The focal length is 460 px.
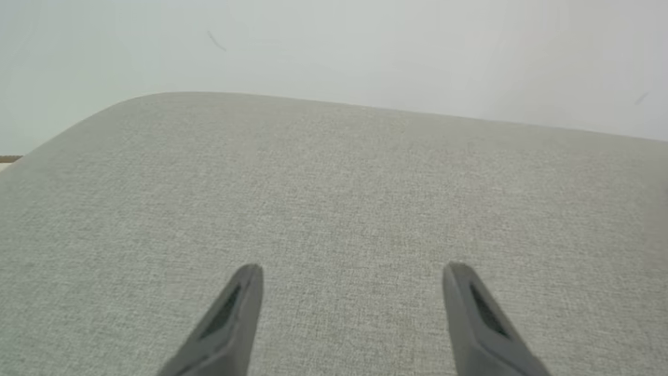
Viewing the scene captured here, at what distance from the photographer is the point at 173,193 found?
0.289m

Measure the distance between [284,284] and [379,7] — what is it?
0.435 metres

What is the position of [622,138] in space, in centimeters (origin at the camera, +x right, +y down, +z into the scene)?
(26.2, -4.6, 41.3)

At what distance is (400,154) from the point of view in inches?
13.35

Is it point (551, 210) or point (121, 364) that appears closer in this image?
point (121, 364)

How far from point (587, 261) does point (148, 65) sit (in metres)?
0.588

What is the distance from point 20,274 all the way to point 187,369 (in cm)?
20.8

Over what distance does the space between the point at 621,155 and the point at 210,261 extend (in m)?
0.330

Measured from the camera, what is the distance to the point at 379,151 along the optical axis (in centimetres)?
34.4

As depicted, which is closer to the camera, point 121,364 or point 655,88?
point 121,364

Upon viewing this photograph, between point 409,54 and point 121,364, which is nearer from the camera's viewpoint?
point 121,364

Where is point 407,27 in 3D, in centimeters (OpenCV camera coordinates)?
(8.7, -19.2, 56.5)

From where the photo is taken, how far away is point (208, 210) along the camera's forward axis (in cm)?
27.2

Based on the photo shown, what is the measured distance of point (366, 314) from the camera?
206 millimetres

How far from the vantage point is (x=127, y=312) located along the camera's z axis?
0.678 ft

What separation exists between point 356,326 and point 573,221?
0.154 metres

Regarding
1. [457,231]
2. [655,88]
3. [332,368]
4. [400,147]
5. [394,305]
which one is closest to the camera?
[332,368]

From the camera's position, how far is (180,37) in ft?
1.997

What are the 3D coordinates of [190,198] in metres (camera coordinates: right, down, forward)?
(-0.089, 0.007, 0.283)

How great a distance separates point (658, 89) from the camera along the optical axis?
55.5cm

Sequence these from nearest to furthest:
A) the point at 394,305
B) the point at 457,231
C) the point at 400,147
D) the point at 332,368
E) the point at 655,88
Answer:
the point at 332,368 < the point at 394,305 < the point at 457,231 < the point at 400,147 < the point at 655,88

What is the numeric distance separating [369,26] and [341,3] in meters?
0.042

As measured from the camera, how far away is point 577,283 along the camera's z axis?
0.729 feet
